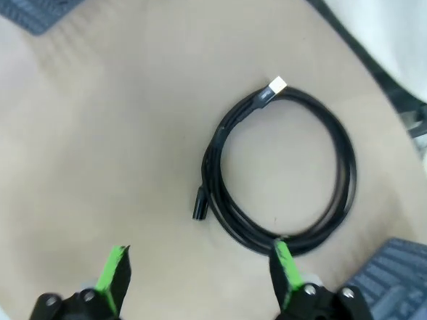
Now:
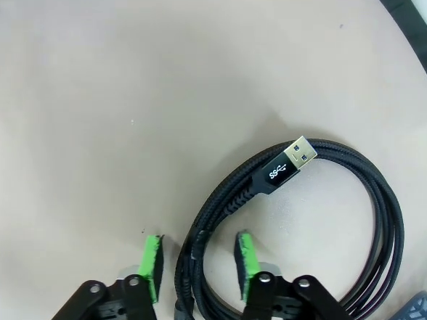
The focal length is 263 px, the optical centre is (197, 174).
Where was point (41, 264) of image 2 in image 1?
[101, 160]
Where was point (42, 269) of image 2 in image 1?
[100, 164]
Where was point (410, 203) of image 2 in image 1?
[362, 147]
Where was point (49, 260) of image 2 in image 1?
[110, 156]
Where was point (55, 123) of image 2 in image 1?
[144, 67]
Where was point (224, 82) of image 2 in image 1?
[240, 59]
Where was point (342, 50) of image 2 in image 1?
[305, 50]
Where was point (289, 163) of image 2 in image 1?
[271, 91]
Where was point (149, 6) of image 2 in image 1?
[205, 19]
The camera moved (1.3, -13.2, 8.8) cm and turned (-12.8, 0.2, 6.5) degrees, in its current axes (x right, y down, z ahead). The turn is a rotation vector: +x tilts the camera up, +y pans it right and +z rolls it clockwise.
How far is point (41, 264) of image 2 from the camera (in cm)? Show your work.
Same point in image 1: (101, 160)
Lens distortion: too large to triangulate
Depth ≈ 16.9 cm
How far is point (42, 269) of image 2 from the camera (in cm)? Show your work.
Same point in image 1: (100, 164)
Lens distortion: too large to triangulate
Depth ≈ 17.1 cm
